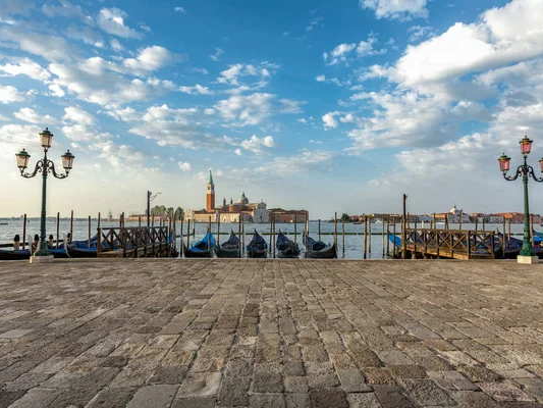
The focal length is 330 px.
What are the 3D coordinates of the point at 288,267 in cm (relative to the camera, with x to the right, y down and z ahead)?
(51, 187, 975)

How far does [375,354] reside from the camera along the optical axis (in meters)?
3.02

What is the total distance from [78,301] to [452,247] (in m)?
15.4

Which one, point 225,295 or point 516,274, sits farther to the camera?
point 516,274

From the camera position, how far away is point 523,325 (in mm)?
3890

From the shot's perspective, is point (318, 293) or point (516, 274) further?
point (516, 274)

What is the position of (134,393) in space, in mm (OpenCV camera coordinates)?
(-947, 1314, 2320)

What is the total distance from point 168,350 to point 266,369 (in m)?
1.01

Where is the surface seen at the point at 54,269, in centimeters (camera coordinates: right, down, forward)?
(-577, 176, 890)

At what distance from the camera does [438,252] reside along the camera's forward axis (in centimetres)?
1673

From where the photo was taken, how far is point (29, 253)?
16564 millimetres

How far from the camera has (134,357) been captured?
9.68 ft

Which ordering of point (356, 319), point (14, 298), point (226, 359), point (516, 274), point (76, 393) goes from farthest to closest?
point (516, 274) > point (14, 298) > point (356, 319) > point (226, 359) > point (76, 393)

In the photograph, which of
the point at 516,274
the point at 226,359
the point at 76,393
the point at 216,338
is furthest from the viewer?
the point at 516,274

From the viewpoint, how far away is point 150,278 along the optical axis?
24.4ft

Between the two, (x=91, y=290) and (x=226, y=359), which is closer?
(x=226, y=359)

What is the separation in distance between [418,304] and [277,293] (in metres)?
2.25

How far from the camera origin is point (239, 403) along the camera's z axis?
7.17ft

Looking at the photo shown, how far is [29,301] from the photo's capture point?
516cm

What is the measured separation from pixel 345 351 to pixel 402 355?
502mm

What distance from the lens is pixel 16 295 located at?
5615mm

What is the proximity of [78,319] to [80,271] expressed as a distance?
504 centimetres

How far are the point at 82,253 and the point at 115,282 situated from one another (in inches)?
463
